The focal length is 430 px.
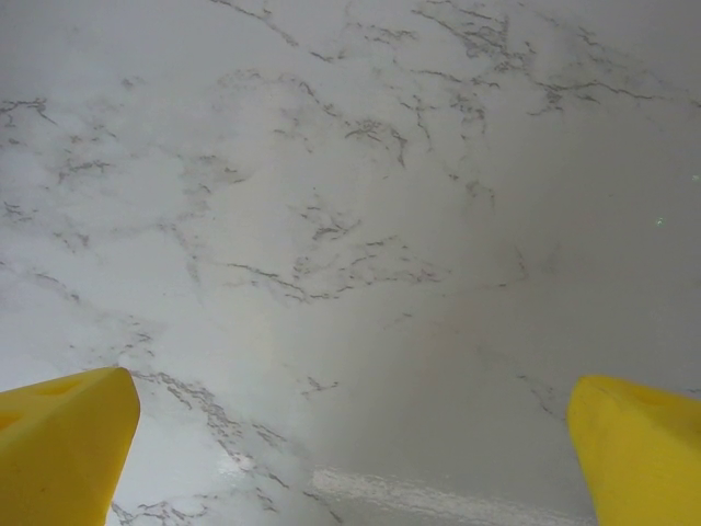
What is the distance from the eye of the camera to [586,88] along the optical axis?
0.549 ft

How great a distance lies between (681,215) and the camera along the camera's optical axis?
0.169 m

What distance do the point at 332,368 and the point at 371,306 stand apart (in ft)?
0.097

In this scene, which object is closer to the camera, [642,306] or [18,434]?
[18,434]

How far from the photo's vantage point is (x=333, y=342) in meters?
0.171

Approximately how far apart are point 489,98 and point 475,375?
11.0 centimetres

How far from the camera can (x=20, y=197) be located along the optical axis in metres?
0.169

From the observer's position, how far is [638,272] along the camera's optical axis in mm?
170

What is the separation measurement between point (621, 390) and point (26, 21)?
230 mm

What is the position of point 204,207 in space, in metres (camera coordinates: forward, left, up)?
(0.169, 0.057, 0.021)

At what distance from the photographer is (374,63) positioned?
0.167m

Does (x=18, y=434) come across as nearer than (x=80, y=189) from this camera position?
Yes

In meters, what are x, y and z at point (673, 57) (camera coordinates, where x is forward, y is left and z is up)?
(0.167, -0.127, 0.080)

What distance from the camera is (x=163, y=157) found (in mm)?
168

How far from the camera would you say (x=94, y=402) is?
0.081m

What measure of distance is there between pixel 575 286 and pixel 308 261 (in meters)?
0.107

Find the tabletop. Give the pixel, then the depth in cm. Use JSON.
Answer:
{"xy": [351, 219], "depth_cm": 16.9}
